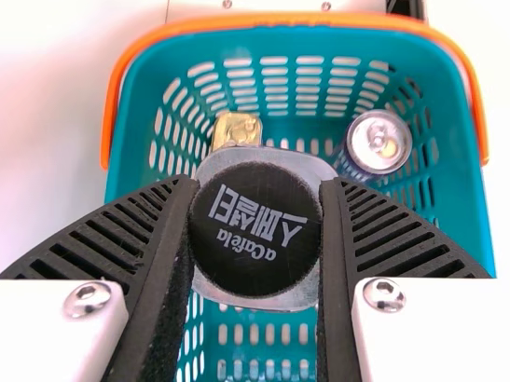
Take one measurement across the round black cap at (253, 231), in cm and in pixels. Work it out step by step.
Physical size ≈ 3.8 cm
Opposite edges: (252, 296), (256, 162)
Size in pixels = √((256 - 252)² + (296 - 162)²) = 134 px
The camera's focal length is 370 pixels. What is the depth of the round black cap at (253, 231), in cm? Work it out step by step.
Distance = focal length × physical size / size in pixels = 370 × 3.8 / 134 = 10.5 cm
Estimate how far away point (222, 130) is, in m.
0.423
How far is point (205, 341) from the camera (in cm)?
40.6
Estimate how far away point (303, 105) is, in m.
0.430
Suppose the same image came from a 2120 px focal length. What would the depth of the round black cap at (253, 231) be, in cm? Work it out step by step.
Distance = focal length × physical size / size in pixels = 2120 × 3.8 / 134 = 60.1 cm
